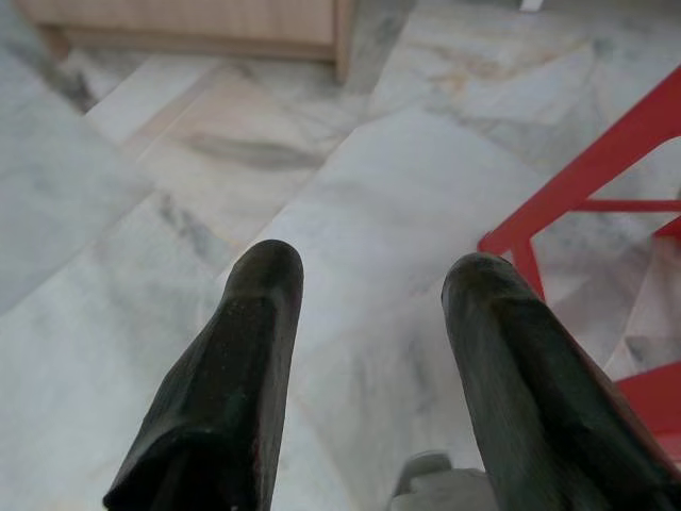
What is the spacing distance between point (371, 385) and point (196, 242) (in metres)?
0.37

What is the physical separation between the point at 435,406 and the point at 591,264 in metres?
0.35

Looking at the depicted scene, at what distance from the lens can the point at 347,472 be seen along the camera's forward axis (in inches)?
22.41

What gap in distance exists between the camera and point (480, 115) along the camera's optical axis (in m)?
0.82

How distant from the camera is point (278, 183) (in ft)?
2.50

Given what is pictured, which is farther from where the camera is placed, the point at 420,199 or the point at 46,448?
the point at 420,199

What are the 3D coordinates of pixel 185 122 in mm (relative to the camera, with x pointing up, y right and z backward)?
(257, -302, -815)

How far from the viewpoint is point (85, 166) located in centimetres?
78.8

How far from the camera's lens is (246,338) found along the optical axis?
6.4cm

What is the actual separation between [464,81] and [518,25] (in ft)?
0.68

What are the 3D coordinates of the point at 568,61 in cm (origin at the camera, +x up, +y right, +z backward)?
(40.2, 45.8, -87.0)

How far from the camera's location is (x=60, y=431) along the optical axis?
0.60 meters

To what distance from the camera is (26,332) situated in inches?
25.80

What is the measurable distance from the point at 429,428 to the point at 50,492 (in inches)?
20.18

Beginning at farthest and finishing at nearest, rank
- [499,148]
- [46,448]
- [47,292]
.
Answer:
1. [499,148]
2. [47,292]
3. [46,448]

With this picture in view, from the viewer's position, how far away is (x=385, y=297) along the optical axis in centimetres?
67.0

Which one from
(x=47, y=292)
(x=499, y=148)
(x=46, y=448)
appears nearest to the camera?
(x=46, y=448)

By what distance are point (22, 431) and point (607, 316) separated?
0.87 meters

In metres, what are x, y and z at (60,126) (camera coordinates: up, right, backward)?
(0.254, -0.547, -0.820)

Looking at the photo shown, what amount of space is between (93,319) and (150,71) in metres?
0.51

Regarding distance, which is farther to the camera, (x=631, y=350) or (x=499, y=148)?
(x=499, y=148)

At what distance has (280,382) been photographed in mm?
71

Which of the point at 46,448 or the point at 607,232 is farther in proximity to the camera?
the point at 607,232
